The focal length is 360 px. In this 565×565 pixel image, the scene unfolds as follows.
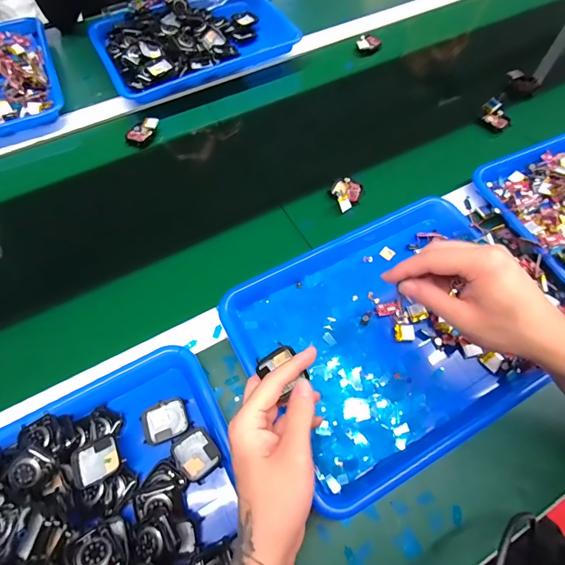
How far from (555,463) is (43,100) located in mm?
834

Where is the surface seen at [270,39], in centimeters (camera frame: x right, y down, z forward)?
(-2.2, -43.2, 63.3)

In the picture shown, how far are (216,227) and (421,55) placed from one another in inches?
35.56

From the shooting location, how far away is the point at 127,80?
589 mm

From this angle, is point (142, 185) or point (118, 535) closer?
point (118, 535)

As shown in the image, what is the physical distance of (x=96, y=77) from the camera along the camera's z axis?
0.641 metres

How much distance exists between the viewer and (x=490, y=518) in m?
0.329

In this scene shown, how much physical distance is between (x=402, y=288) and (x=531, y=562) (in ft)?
1.148

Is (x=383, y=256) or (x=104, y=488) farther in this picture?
(x=383, y=256)

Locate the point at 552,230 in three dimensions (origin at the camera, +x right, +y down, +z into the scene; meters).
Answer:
(0.332, -0.063, 0.436)

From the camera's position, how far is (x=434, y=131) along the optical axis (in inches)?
55.96

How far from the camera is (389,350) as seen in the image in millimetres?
399

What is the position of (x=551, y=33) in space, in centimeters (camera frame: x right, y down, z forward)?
(78.6, -72.7, 103.8)

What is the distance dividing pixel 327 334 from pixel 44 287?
70.7 cm

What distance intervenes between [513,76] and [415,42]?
73.6 cm

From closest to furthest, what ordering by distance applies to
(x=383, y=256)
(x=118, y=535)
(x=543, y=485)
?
(x=118, y=535), (x=543, y=485), (x=383, y=256)

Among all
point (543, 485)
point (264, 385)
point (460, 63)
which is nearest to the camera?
point (264, 385)

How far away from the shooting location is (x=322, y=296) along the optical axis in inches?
16.88

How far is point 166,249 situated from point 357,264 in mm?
724

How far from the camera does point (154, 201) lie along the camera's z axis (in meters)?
0.990

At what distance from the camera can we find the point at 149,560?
0.287 m

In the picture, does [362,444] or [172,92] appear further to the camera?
[172,92]

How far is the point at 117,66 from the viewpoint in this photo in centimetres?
58.9
